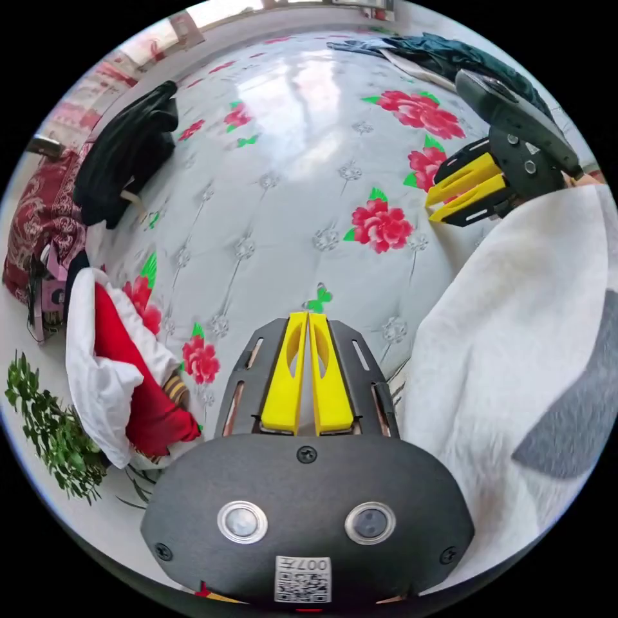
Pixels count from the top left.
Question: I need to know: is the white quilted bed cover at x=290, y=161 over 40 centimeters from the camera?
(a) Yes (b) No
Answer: (b) No

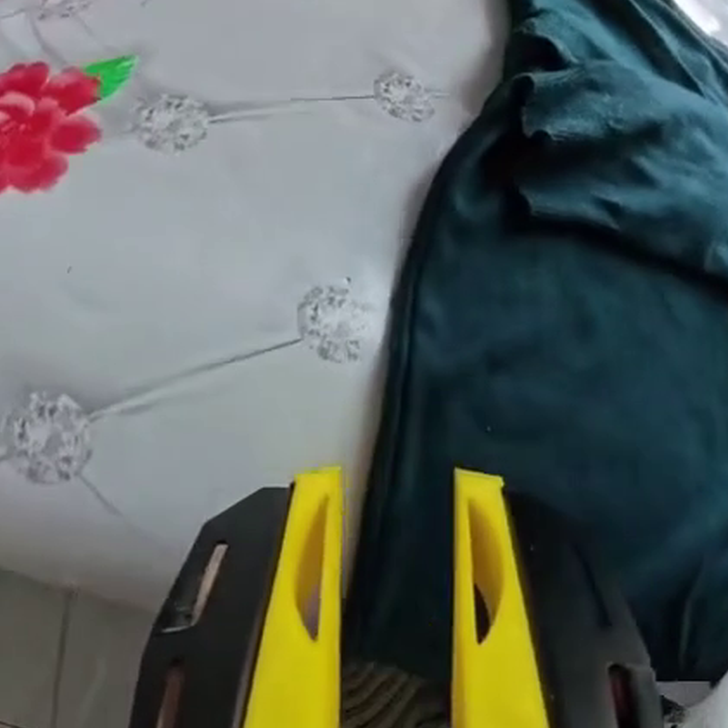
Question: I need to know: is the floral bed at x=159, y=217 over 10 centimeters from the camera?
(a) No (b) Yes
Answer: (b) Yes

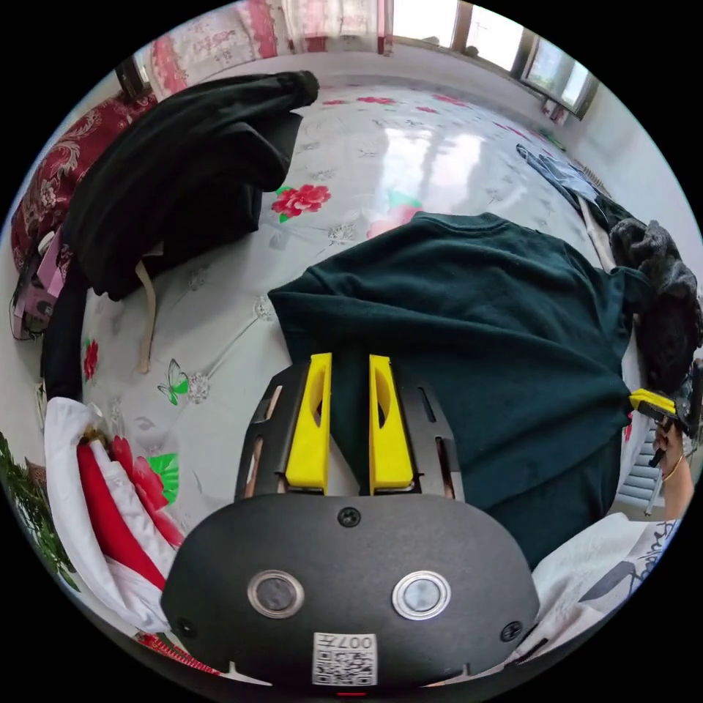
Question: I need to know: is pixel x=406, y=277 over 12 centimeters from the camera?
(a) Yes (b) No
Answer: (a) Yes

